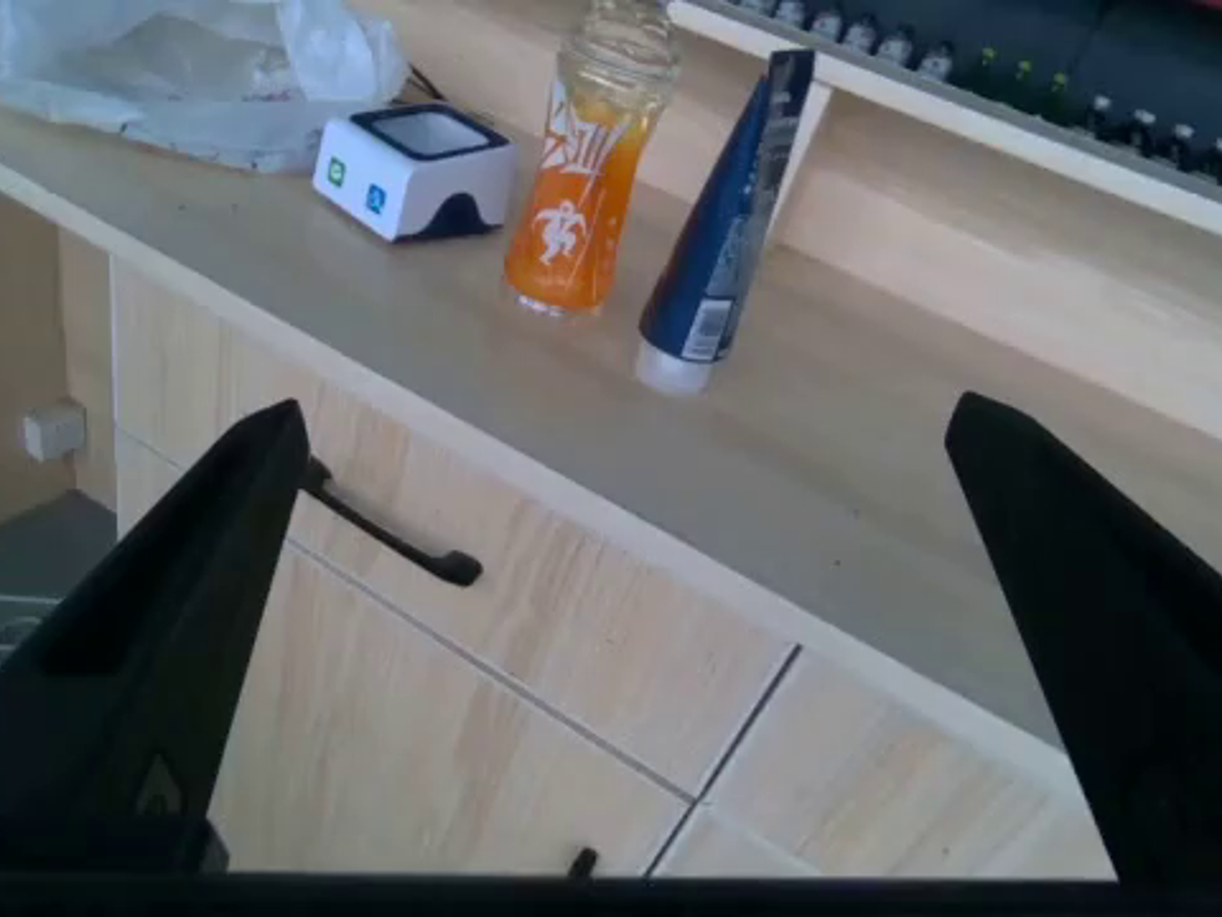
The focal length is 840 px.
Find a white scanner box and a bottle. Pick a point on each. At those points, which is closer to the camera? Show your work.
White scanner box: pixel (413, 166), depth ≈ 54.2 cm
Bottle: pixel (617, 54), depth ≈ 43.8 cm
Comparison: 43.8 < 54.2
Closer: bottle
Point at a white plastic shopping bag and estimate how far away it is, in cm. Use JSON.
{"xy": [215, 77], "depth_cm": 74.7}
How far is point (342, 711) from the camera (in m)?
0.609
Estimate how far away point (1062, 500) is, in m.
0.099
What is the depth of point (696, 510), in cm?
43.5
